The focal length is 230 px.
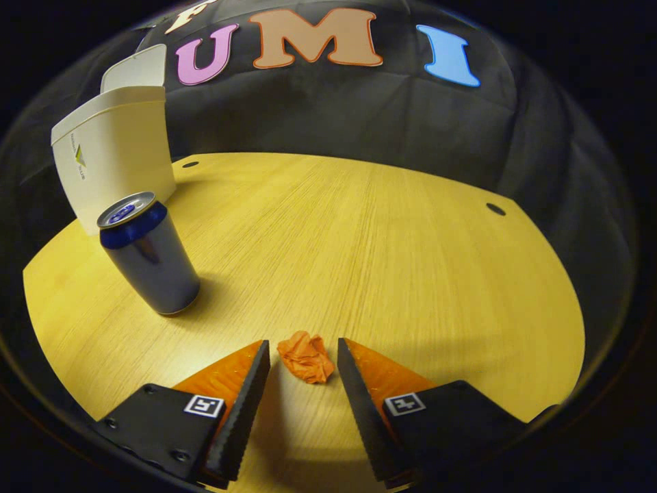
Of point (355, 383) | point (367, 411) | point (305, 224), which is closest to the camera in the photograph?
point (367, 411)

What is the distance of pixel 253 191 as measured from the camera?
386 millimetres

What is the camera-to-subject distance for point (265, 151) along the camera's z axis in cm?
64.7

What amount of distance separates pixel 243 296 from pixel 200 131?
2.477ft

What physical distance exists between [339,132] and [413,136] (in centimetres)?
20.4

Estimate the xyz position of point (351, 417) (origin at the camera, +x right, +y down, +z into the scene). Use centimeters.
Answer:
(2.0, 12.7, 10.8)

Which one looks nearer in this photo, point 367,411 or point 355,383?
point 367,411

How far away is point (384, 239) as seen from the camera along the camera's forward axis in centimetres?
28.5

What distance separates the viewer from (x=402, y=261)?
0.825 feet

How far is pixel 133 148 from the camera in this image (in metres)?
0.221

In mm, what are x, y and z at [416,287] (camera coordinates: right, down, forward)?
(92, 46, 217)

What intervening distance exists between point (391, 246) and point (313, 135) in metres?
0.495

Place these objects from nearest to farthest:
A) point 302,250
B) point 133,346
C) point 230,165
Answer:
point 133,346, point 302,250, point 230,165

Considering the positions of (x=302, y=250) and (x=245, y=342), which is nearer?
(x=245, y=342)

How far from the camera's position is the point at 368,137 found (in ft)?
1.828

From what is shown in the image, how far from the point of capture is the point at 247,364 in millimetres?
101

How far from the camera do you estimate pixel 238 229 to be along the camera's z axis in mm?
280

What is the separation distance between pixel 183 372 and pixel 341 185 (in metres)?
0.420

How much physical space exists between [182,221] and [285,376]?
0.960 feet

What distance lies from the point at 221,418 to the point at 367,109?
26.55 inches

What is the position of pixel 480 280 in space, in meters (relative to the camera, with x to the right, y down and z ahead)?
(0.194, 0.041, 0.235)

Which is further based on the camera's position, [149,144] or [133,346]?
[149,144]

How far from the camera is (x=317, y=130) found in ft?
1.867
